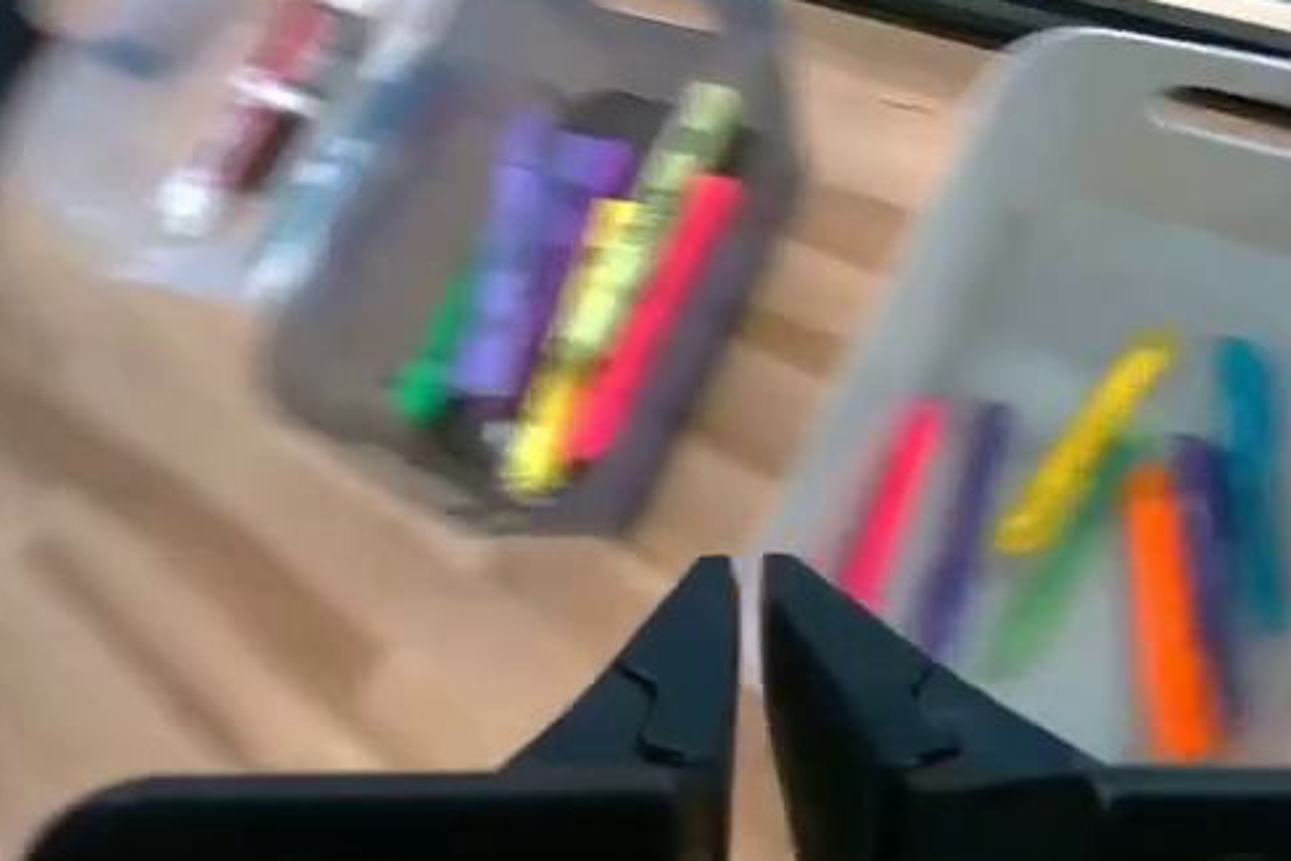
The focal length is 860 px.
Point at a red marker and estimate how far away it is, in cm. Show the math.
Pixel: (714, 199)
Edges: (582, 461), (725, 179)
Apparent size = √((725 − 582)² + (461 − 179)²) = 316 px
Physical size ≈ 11.9 cm
Depth = focal length × physical size / apparent size = 860 × 11.9 / 316 = 32.4 cm
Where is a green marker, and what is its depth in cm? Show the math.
Pixel: (1036, 611)
Edges: (995, 676), (1144, 442)
Apparent size = √((1144 − 995)² + (676 − 442)²) = 277 px
Physical size ≈ 8.8 cm
Depth = focal length × physical size / apparent size = 860 × 8.8 / 277 = 27.3 cm
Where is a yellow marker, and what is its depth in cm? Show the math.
Pixel: (1059, 484)
Edges: (1012, 553), (1165, 331)
Apparent size = √((1165 − 1012)² + (553 − 331)²) = 270 px
Physical size ≈ 8.7 cm
Depth = focal length × physical size / apparent size = 860 × 8.7 / 270 = 27.7 cm
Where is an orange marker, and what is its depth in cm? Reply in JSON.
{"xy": [1181, 703], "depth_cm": 24.7}
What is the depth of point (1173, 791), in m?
0.04
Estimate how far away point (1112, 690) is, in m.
0.26
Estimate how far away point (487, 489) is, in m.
0.35
